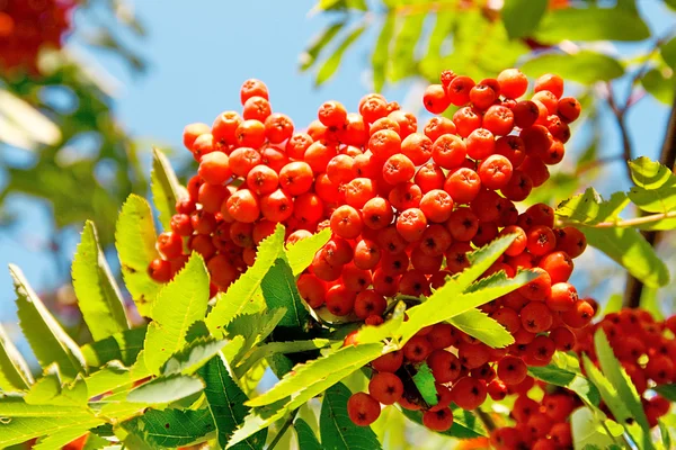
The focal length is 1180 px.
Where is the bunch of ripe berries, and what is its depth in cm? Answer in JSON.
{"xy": [396, 221], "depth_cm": 35.4}
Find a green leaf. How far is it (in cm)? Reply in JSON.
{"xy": [319, 375], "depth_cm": 30.8}
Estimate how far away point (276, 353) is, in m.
0.346
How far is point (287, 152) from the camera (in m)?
0.385
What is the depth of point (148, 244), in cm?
41.0
